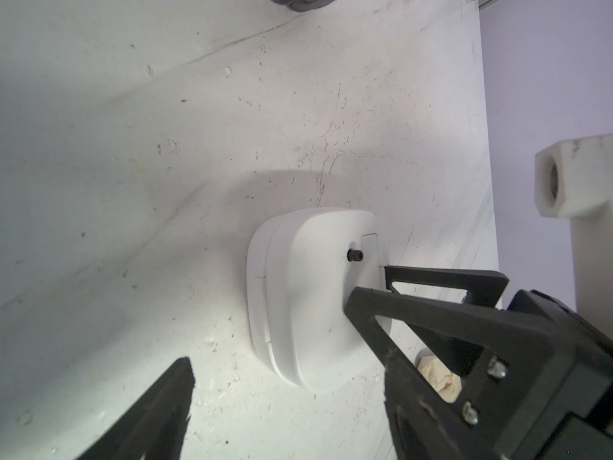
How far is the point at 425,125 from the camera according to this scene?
1.040 feet

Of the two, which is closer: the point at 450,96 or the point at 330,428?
the point at 330,428

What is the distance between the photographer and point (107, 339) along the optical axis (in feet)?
0.334

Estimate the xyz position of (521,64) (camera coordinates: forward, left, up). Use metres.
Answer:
(0.517, -0.412, 0.297)

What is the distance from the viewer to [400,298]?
127 mm

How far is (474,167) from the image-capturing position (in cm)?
44.2

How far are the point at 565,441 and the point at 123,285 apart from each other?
0.174 metres

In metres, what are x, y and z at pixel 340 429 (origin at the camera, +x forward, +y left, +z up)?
(0.197, -0.025, -0.140)

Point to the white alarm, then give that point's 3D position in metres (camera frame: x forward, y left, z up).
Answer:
(303, 294), at (0.126, 0.002, -0.029)

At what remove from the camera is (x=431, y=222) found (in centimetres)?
32.0

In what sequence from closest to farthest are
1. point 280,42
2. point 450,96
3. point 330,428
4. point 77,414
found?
point 77,414, point 280,42, point 330,428, point 450,96

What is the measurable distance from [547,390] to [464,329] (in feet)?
0.089

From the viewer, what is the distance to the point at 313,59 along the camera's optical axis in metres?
0.188

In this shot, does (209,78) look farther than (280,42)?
No

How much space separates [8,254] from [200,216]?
0.225 ft

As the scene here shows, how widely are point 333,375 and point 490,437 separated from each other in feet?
0.218

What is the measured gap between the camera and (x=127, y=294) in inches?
4.21

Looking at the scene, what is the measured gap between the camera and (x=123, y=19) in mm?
107
